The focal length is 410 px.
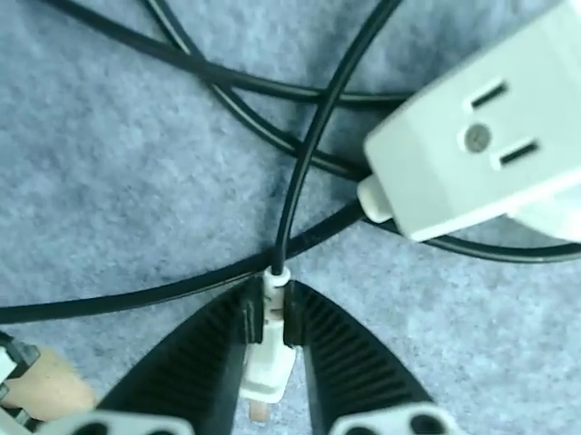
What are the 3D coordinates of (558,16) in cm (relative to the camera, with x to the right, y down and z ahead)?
(4.2, -3.3, 6.7)

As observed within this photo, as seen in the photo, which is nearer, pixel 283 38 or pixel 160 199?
pixel 283 38

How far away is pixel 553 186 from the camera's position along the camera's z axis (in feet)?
0.241

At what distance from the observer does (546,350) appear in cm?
13.4

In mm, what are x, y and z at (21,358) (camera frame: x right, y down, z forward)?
(-100, 50, 146)

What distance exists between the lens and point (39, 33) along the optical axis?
10.0cm

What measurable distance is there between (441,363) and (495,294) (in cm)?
3.2

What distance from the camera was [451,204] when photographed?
0.084 m

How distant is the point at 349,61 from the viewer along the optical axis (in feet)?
0.310

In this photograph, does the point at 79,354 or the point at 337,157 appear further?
the point at 79,354

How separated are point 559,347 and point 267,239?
10.1 cm

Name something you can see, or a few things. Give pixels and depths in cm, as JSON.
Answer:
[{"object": "white two-prong plug", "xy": [265, 363], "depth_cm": 12.2}, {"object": "outlet socket", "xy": [481, 149], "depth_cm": 7.9}]

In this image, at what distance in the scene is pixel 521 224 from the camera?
0.376 ft

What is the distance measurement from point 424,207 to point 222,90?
56mm

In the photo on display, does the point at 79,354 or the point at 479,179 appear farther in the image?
the point at 79,354

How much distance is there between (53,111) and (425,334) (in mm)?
128

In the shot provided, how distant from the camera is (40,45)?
10.1 centimetres

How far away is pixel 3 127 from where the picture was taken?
0.111m
